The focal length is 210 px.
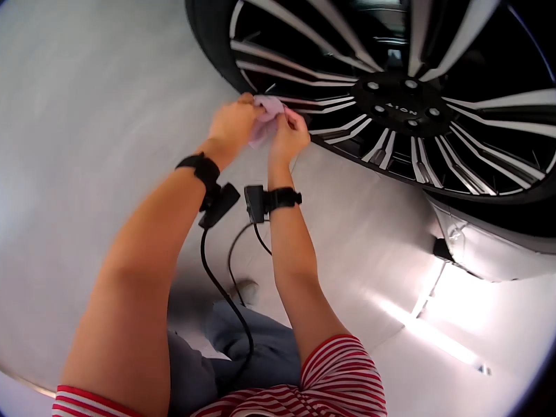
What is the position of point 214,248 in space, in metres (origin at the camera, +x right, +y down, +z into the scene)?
(-0.160, 0.101, 0.516)

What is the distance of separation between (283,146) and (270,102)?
0.09 metres

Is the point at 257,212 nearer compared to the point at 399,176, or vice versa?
the point at 257,212

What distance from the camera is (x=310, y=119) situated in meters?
0.46

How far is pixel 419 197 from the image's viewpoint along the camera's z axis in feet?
4.12

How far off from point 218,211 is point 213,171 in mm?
54

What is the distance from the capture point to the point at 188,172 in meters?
0.23

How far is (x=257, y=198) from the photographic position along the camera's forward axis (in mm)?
377

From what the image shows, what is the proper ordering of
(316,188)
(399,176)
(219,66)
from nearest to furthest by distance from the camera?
(219,66) < (399,176) < (316,188)

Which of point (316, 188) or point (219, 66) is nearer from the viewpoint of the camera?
point (219, 66)

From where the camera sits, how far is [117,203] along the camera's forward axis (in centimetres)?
33.0

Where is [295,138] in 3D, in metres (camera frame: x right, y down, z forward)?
(0.034, -0.130, 0.383)

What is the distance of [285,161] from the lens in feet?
1.26

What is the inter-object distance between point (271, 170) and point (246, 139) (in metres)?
0.09

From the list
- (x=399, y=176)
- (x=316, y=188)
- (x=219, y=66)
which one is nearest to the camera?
(x=219, y=66)

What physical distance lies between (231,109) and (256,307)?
1.729 ft

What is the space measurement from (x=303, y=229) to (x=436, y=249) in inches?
134.11

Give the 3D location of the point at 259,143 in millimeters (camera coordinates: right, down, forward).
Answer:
(-40, -146, 463)

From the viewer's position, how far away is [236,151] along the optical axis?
309mm

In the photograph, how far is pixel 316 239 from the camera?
2.409 feet

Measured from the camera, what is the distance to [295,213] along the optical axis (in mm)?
370

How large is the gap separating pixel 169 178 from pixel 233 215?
0.31 m
